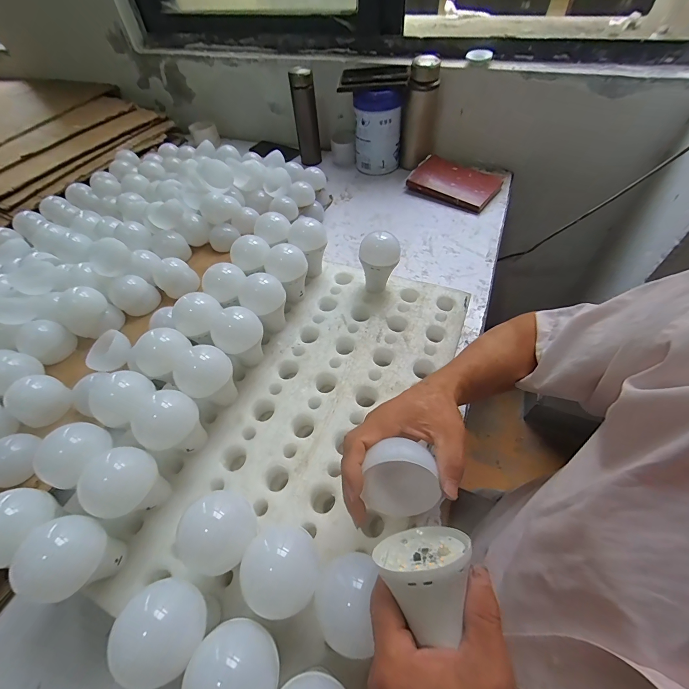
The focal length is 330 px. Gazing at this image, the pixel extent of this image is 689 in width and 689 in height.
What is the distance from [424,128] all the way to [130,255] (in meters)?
0.777

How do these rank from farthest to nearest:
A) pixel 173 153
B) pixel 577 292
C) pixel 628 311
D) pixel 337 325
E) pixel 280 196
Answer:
pixel 577 292, pixel 173 153, pixel 280 196, pixel 337 325, pixel 628 311

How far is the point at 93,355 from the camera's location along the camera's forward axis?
1.628 feet

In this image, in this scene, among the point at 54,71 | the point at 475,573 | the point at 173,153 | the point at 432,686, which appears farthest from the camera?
the point at 54,71

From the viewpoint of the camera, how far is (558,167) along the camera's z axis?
921mm

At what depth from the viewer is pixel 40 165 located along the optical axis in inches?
35.95

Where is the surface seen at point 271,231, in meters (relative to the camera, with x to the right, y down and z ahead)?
(-0.125, -0.194, 0.568)

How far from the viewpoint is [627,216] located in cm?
83.7

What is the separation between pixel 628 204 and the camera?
2.654 ft

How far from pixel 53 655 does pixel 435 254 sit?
0.836 m

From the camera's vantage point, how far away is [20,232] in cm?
75.5

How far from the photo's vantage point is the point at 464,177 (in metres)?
0.849

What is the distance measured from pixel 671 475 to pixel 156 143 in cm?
136.9

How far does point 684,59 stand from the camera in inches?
27.11

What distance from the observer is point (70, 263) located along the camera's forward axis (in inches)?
24.84

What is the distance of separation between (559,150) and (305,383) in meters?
0.939

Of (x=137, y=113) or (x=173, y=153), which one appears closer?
(x=173, y=153)

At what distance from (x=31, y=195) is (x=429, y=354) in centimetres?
111.7

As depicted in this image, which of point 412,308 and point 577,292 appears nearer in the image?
point 412,308

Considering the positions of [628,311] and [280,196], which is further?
[280,196]

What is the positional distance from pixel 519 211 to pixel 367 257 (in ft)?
2.632

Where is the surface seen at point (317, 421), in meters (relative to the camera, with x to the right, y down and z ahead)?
(-0.035, 0.101, 0.432)

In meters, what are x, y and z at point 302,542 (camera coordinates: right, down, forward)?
(-0.037, 0.172, 0.288)
